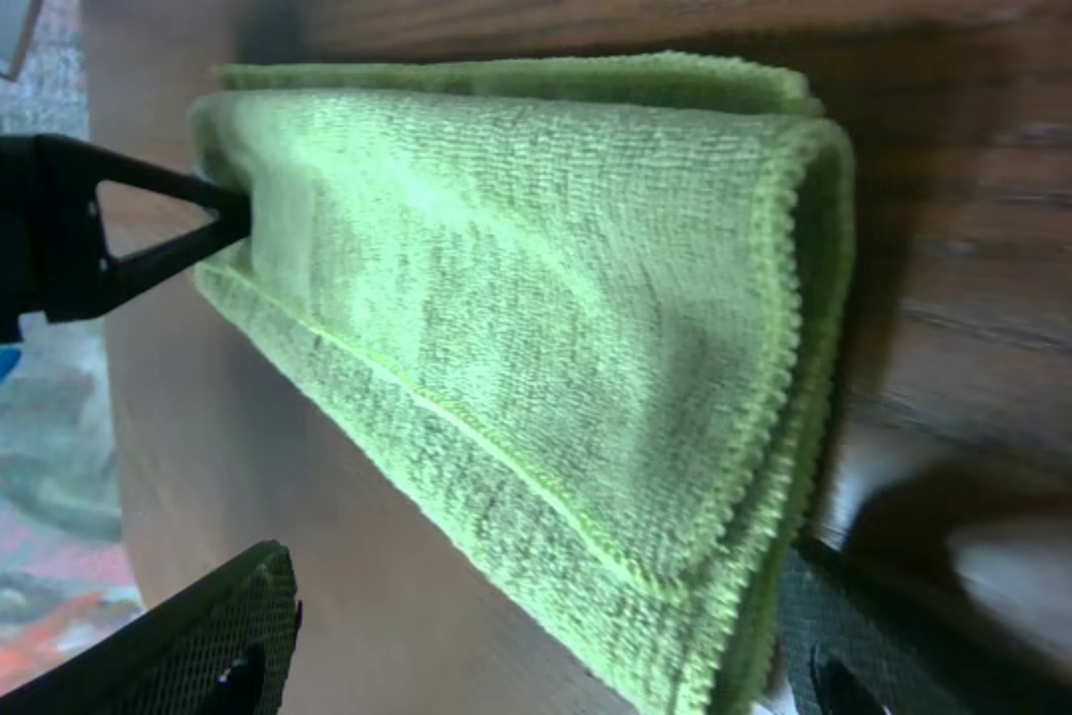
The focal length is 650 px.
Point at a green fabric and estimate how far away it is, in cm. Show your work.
Position in the image: (536, 275)
Edges: (519, 63), (537, 618)
Span in pixels = sqrt((537 - 519)^2 + (618 - 63)^2) = 555 px
Actual span: about 11.9 cm
Depth = focal length * actual span / span in pixels = 650 * 11.9 / 555 = 13.9 cm
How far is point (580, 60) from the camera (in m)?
0.13
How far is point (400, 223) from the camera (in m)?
0.17
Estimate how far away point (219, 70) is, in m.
0.31
